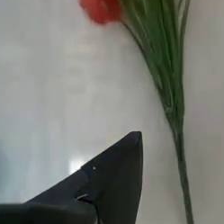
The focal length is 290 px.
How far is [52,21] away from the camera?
0.261m

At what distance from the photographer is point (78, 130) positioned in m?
0.242

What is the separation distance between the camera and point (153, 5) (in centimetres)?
22.9

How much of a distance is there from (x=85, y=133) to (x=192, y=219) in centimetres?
10.8

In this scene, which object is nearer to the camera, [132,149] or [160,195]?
[132,149]

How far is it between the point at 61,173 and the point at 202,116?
0.395ft

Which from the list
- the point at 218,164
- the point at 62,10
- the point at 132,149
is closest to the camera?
the point at 132,149

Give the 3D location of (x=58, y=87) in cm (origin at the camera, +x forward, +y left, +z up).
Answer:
(25.0, 4.3, 2.0)

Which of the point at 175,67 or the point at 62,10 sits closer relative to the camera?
the point at 175,67

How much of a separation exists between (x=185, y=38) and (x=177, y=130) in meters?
0.082

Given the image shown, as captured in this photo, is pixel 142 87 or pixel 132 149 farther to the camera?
pixel 142 87

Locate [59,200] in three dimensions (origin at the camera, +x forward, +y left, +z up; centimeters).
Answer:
(6.4, 1.0, -1.8)

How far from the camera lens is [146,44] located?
0.242 meters

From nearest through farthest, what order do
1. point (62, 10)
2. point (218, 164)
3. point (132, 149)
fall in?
point (132, 149)
point (218, 164)
point (62, 10)

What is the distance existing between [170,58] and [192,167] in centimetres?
9.0

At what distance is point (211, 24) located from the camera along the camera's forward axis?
0.248 meters

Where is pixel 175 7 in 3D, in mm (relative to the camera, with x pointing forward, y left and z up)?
(236, -54, 88)

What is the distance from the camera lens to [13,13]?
10.45 inches

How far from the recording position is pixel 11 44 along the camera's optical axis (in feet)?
0.854

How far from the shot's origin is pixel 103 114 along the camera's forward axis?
0.795 feet

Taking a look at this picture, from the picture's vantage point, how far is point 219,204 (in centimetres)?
22.1

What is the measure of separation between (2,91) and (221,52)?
185 millimetres
